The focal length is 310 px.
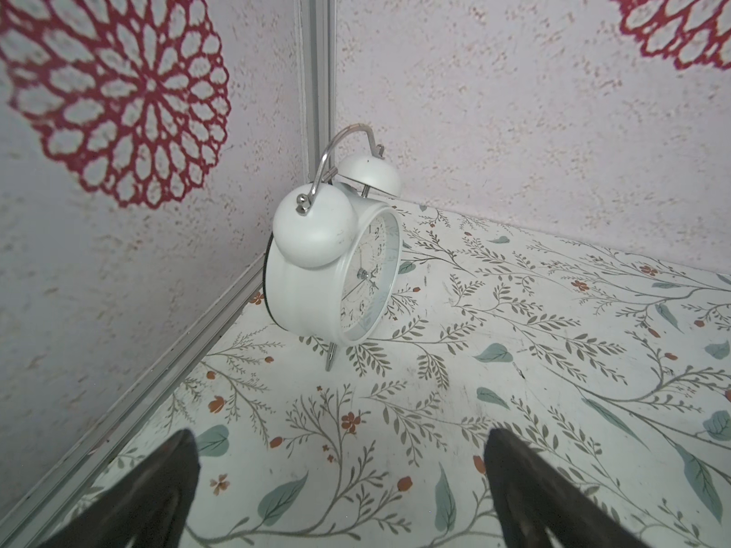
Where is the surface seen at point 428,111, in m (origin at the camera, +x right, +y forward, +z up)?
(0.077, 0.384, 0.190)

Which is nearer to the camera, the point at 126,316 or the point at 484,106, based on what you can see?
the point at 126,316

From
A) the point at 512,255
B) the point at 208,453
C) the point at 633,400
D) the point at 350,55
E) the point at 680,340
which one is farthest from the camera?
the point at 350,55

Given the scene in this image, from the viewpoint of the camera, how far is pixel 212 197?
11.46 inches

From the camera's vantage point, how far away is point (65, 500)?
0.551 ft

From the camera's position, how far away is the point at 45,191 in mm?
175

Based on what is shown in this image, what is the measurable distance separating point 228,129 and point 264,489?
0.931ft

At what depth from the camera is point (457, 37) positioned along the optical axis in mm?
333

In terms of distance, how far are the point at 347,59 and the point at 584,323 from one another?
14.86 inches

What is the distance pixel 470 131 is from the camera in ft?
1.249

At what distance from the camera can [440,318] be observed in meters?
0.277

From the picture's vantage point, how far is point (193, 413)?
206 millimetres

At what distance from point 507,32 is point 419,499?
0.396 m

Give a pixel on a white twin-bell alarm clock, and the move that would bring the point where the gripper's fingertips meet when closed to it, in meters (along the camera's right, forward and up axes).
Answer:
[327,270], offset (-0.018, 0.082, 0.052)

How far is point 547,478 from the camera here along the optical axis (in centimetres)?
6.3

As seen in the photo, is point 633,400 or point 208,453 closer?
point 208,453

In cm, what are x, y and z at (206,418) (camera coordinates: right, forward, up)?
(-10.8, 20.4, -9.2)

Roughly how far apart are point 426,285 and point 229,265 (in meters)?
0.213
